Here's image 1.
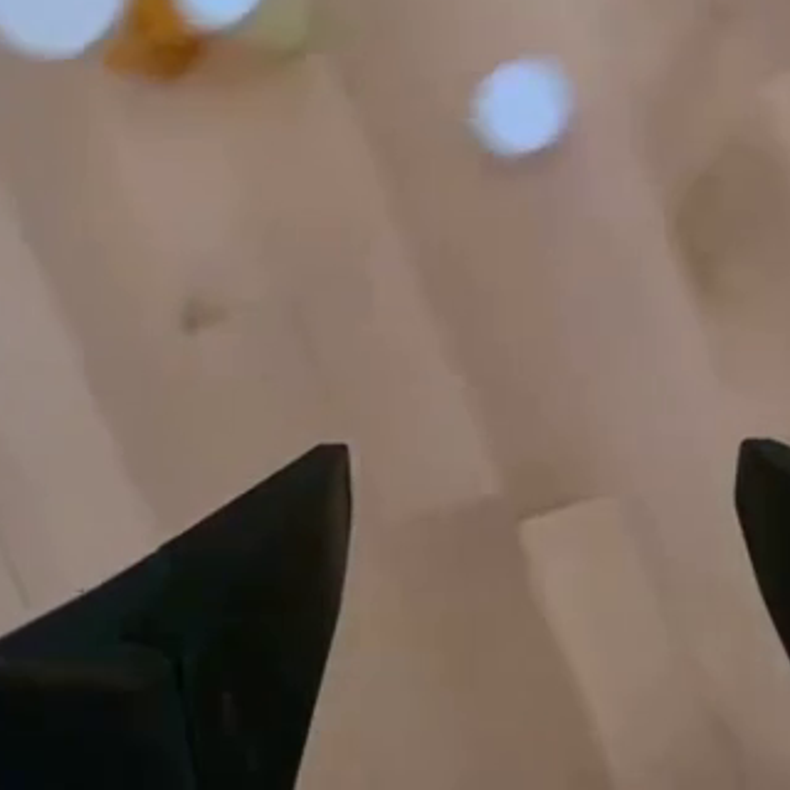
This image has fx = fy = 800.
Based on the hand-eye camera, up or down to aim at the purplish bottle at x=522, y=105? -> It's up.
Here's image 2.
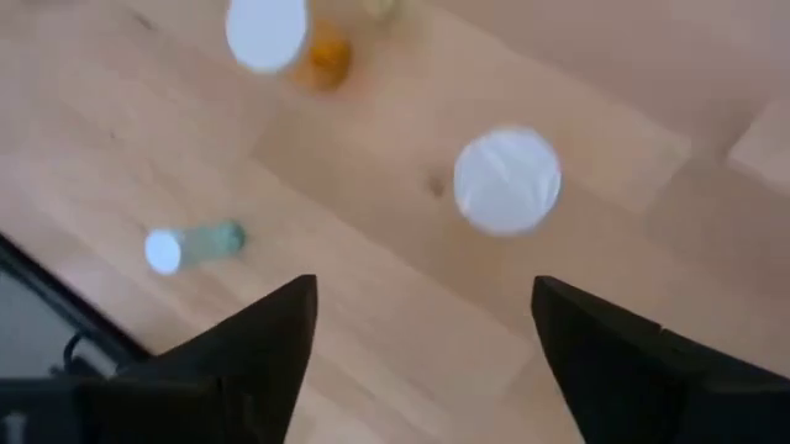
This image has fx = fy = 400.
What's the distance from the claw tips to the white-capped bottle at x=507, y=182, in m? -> roughly 0.080 m
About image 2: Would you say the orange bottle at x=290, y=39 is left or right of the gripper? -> I'd say left.
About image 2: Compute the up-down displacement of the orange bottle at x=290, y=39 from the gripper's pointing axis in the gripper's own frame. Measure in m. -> Around 0.070 m up, I think.
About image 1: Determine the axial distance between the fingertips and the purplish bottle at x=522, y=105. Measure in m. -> About 0.145 m.
